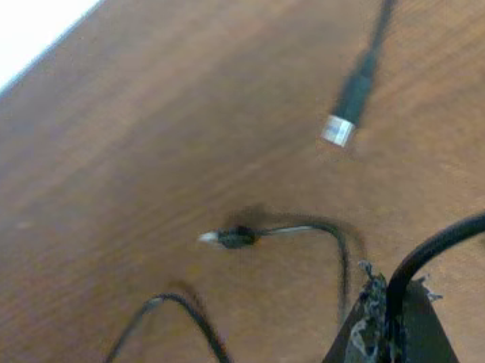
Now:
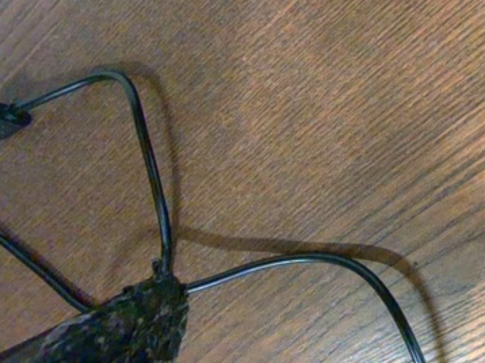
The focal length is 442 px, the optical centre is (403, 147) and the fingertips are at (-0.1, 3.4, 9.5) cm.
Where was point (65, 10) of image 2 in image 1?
[308, 170]
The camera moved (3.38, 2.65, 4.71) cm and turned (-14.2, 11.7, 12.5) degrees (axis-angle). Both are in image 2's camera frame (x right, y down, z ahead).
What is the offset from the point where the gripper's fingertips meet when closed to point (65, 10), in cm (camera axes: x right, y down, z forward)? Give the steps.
In image 1: (308, 170)
Lens distortion: small
With the camera's turn undone = (308, 170) rotated by (14.2, -11.7, -12.5) degrees = (202, 90)
Disparity in x = 202 - 65 = 137 px
Pixels from centre = 202 - 403 = -201 px
Depth = (focal length * move right - pixels from centre * move ahead) / disparity = (442 * 3.38 - (-201) * 4.71) / 137 = (1493.96 - (-946.71)) / 137 = 2440.67 / 137 = 17.8 cm
Right of the camera ≈ -13.8 cm
Down from the camera ≈ -5.6 cm
Offset = (right, down, depth) - fingertips = (-13.8, -5.6, 17.8) - (-0.1, 3.4, 9.5) = (-13.7, -9.0, 8.3) cm
Is that point where the fingertips would close? no
